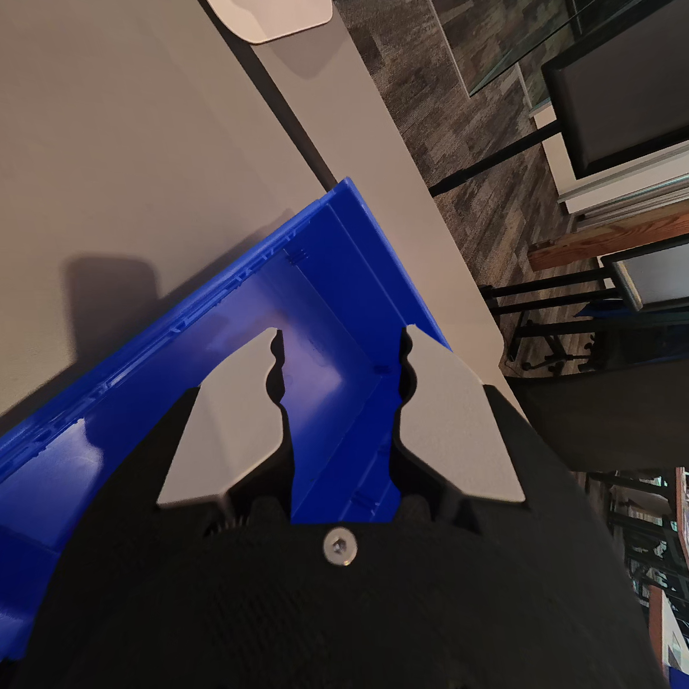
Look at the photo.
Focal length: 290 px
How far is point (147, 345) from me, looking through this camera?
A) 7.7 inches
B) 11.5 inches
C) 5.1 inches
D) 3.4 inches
C) 5.1 inches
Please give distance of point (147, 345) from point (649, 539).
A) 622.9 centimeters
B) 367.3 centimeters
A) 622.9 centimeters
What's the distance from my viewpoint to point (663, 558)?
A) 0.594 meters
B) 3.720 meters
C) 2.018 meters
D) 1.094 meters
B) 3.720 meters
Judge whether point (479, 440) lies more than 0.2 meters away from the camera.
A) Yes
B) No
B) No
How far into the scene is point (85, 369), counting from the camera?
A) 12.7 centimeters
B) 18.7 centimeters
B) 18.7 centimeters
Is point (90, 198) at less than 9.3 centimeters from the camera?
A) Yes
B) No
B) No
